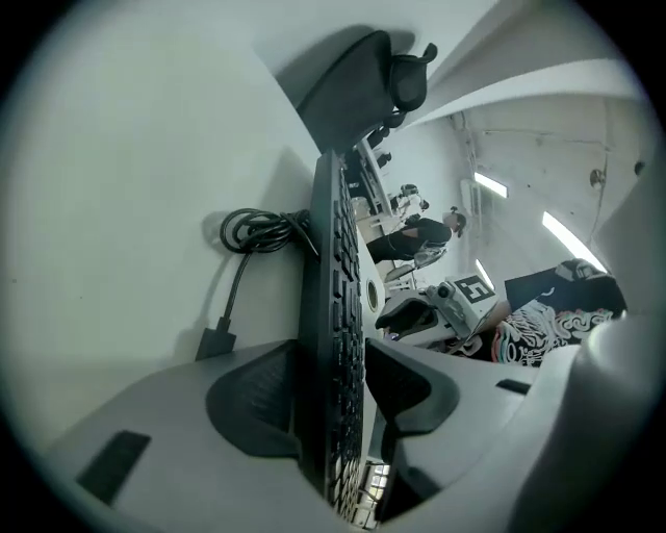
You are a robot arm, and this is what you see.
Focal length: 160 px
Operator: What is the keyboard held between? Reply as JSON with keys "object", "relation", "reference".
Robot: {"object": "keyboard", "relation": "between", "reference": "black gripper fingers"}
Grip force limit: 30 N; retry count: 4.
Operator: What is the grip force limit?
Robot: 30 N
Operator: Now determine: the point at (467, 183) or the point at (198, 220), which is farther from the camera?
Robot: The point at (467, 183)
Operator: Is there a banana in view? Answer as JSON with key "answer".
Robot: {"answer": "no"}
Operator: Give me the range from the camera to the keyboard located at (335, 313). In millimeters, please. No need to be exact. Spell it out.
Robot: Ninety-five millimetres
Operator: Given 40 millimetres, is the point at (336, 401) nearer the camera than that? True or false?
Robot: False
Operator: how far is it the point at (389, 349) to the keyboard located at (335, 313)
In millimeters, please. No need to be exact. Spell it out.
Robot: Thirty-eight millimetres
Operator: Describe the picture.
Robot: A fisheye wrist view shows a gripper holding a black keyboard by a pale surface with a coiled black cable, with a dark chair, people and ceiling lights in the background.
